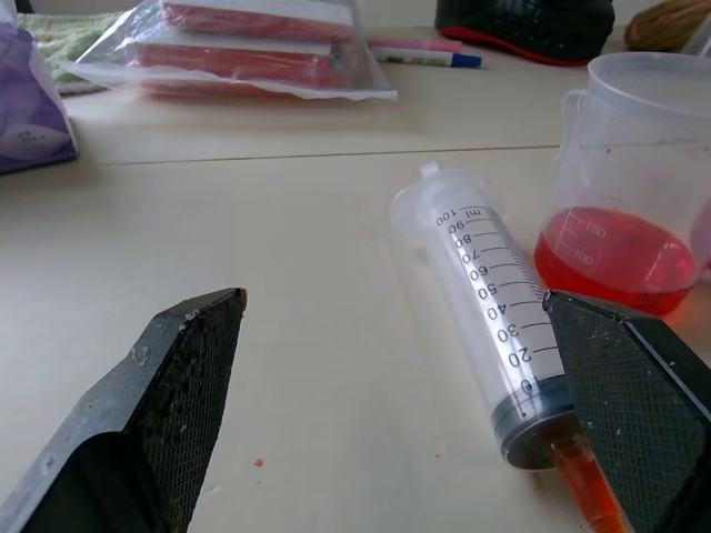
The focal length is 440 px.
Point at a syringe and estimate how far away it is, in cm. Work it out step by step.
Location: (490, 283)
Edge pixels: (459, 331), (542, 292)
Size in pixels = sqrt((542 - 459)^2 + (331 - 292)^2) = 92 px
Actual size: about 3.4 cm
Distance from the camera = focal length * actual size / size in pixels = 440 * 3.4 / 92 = 16.3 cm
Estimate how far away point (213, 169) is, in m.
0.274
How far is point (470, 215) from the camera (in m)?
0.197
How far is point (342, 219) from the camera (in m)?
0.237
